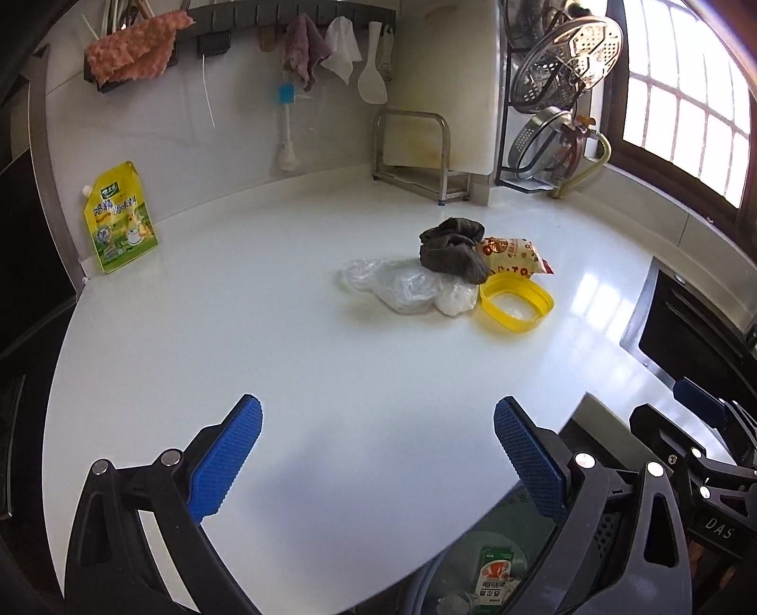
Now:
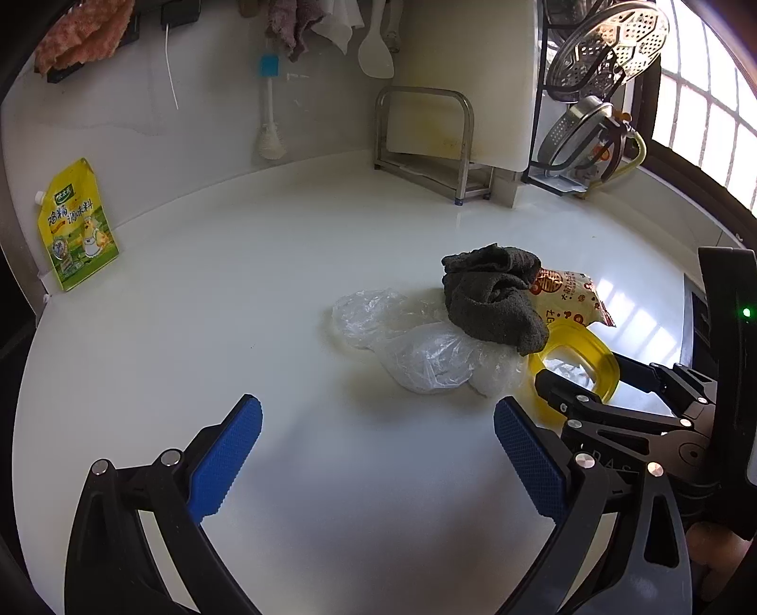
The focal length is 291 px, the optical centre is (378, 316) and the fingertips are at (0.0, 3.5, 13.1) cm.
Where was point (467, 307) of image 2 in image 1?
[429, 253]
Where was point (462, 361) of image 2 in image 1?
[428, 285]
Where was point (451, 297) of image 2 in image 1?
[422, 252]
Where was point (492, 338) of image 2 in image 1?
[446, 270]
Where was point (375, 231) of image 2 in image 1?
[373, 223]
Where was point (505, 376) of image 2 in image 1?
[459, 297]
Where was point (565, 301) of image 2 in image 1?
[511, 258]
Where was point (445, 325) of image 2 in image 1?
[418, 268]
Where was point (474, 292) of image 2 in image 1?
[436, 246]
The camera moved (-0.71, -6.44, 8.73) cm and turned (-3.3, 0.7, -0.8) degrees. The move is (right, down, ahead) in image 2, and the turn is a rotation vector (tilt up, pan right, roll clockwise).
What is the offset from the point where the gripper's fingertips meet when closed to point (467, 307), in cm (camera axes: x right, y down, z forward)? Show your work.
In image 1: (429, 253)
Lens distortion: small
With the camera's turn undone = (429, 253) rotated by (3.3, -0.7, 0.8) degrees = (427, 236)
Shift in y = 236 - 307 = -71 px
Pixels from centre = 236 - 316 = -80 px
Depth = (focal length * move down - pixels from centre * move ahead) / shift = (291 * (-6.44) - (-80) * 8.73) / (-71) = (-1874.04 - (-698.4)) / (-71) = -1175.64 / (-71) = 16.6 cm
Right of the camera: about 5.2 cm
Down from the camera: about -0.5 cm
Offset = (right, down, depth) - fingertips = (5.2, -0.5, 16.6) - (0.0, 3.5, 13.1) = (5.2, -4.0, 3.5) cm
Would the fingertips close on that exact spot? no
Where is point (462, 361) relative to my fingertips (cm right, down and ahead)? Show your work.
In image 1: (428, 285)
Lens distortion: small
With the camera's turn undone = (428, 285) rotated by (3.3, -0.7, 0.8) degrees = (425, 269)
Shift in y = 269 - 361 = -92 px
Pixels from centre = 269 - 316 = -47 px
Depth = (focal length * move down - pixels from centre * move ahead) / shift = (291 * (-6.44) - (-47) * 8.73) / (-92) = (-1874.04 - (-410.31)) / (-92) = -1463.73 / (-92) = 15.9 cm
Right of the camera: about 4.8 cm
Down from the camera: about 2.6 cm
Offset = (right, down, depth) - fingertips = (4.8, 2.6, 15.9) - (0.0, 3.5, 13.1) = (4.8, -0.9, 2.8) cm
Would the fingertips close on that exact spot? no
